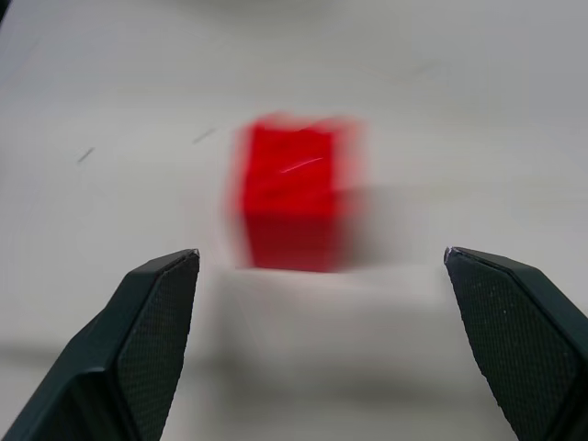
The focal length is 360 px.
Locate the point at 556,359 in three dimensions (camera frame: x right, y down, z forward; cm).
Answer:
(4.5, 2.4, 6.1)

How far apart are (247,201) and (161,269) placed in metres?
0.03

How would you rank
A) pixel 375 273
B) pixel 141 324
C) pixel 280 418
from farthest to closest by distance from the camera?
pixel 375 273 → pixel 280 418 → pixel 141 324

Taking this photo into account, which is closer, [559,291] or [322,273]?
[559,291]

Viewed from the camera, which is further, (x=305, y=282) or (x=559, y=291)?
(x=305, y=282)

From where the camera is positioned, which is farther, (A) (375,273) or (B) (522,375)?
(A) (375,273)

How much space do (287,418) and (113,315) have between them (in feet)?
0.16

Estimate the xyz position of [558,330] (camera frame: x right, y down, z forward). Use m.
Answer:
(0.045, 0.019, 0.061)

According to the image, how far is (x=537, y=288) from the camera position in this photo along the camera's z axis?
0.07 meters

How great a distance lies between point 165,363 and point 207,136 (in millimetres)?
84

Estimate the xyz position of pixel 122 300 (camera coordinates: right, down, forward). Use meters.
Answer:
(-0.031, 0.015, 0.066)

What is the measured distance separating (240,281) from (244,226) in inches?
0.80

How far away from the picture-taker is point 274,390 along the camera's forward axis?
9.1 centimetres

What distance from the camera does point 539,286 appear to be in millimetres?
70

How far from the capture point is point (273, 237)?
101 mm

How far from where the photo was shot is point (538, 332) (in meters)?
0.07

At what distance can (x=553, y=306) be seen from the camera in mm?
65

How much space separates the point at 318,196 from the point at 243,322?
42 mm

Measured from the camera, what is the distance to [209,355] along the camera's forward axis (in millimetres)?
95

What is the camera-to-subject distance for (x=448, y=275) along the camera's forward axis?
9.4cm

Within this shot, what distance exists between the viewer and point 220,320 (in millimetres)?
102

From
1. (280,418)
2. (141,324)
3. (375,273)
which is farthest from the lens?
(375,273)

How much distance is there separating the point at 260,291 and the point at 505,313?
63 mm
